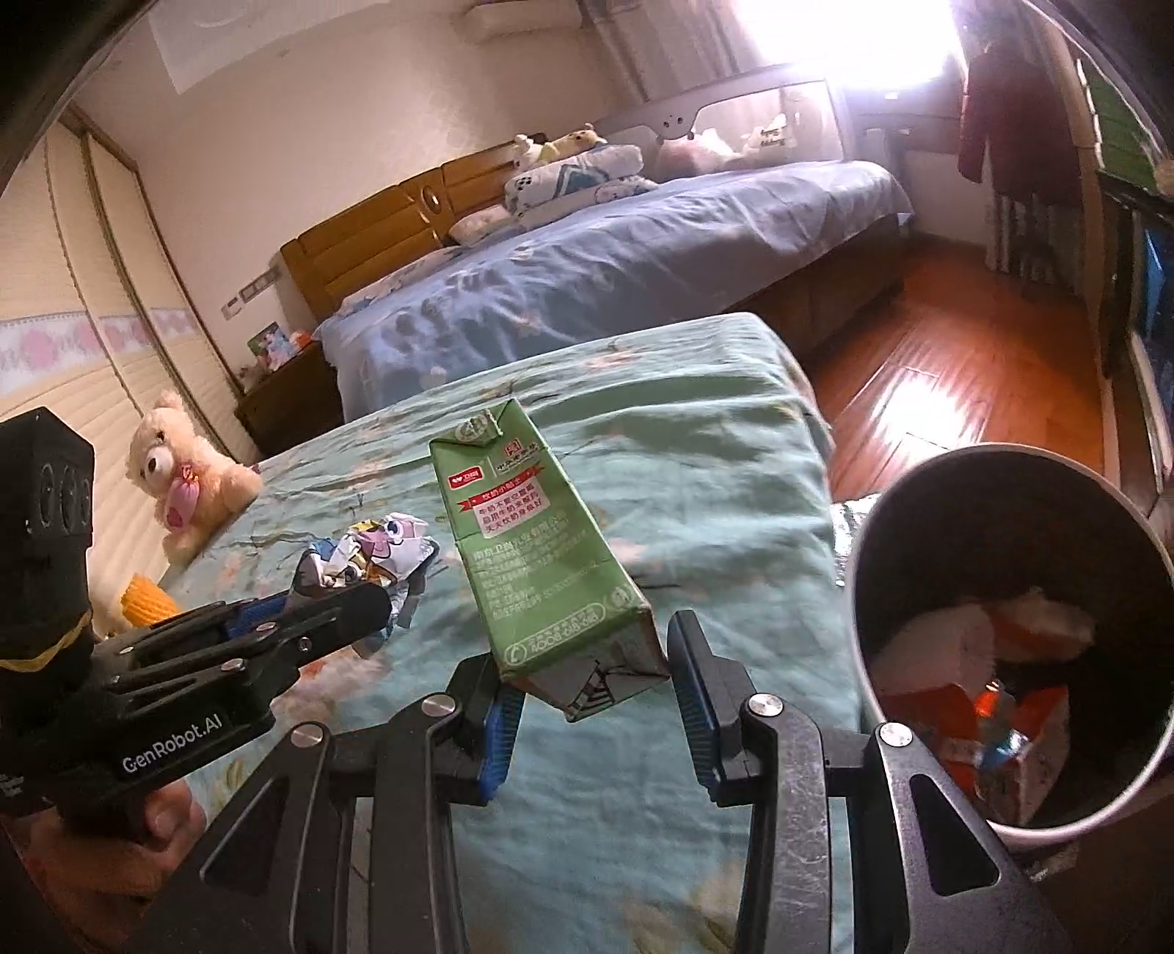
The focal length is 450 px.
| more remote of the green milk carton and the bin | the bin |
| the green milk carton - width | 31 mm |
